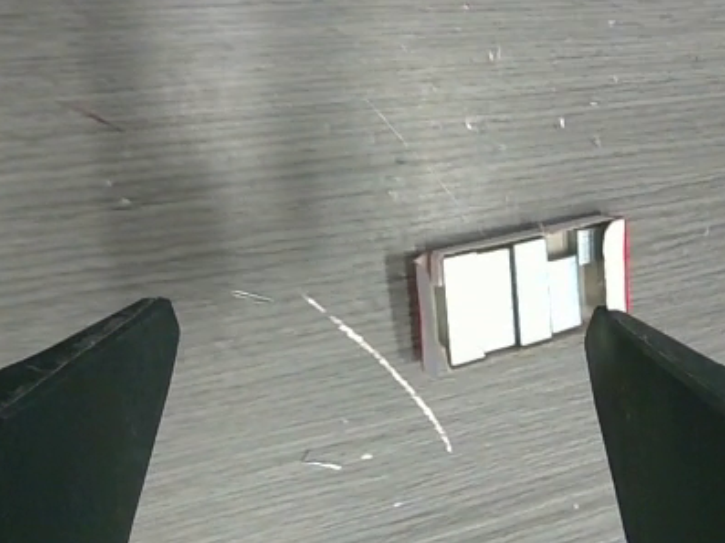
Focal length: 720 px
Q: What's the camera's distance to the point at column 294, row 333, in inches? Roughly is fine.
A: 9
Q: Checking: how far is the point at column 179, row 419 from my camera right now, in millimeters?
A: 217
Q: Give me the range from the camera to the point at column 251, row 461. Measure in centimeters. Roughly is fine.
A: 23
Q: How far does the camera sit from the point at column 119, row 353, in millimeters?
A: 121
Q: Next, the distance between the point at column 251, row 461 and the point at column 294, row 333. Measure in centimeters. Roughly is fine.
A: 4
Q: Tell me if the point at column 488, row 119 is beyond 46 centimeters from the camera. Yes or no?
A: No
